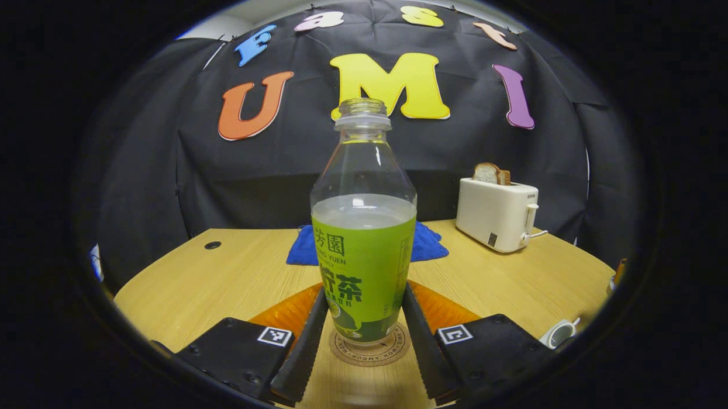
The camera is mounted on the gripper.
(1) distance camera point <383, 263>
Measure in millimetres. Leave out the unit.
Solution: 89
(2) Along the viewing direction, how far away is point <383, 82>? Measure in millimetres. Leave out the unit.
Solution: 422
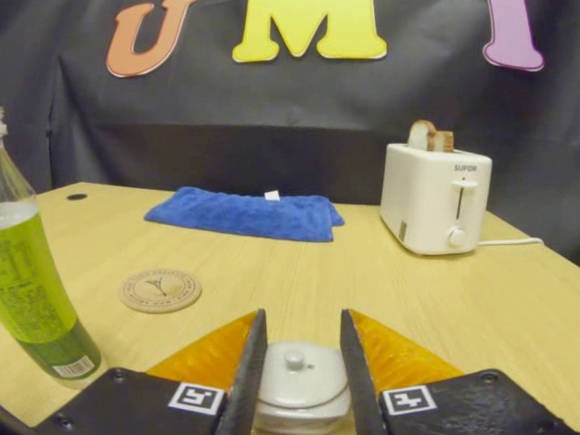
(3) distance camera the folded blue cloth at <243, 213>
Measure in millimetres. Leave out the unit.
Solution: 543
(4) Along the viewing direction, how far away is the round coaster at <161, 289>? Measure in millimetres. Leave out the unit.
Solution: 295
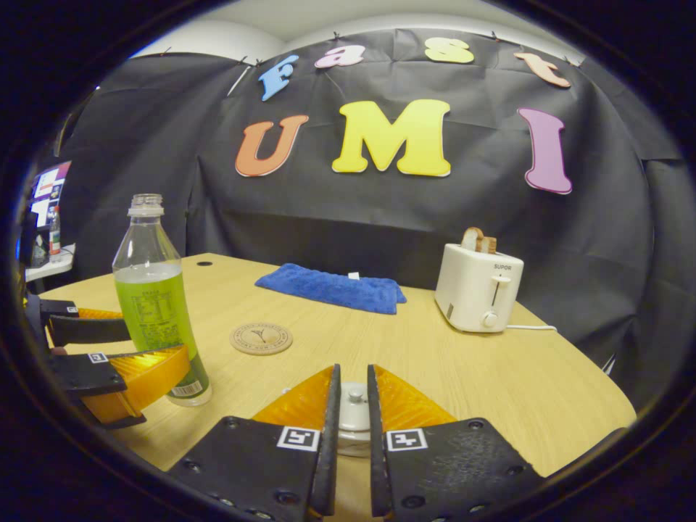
(5) distance camera point <478, 341>
Measure in millimetres. Leave out the unit.
Solution: 352
(6) Along the viewing direction, how far away is point <275, 186>? Measure in millimetres. Leave out the unit.
Solution: 865
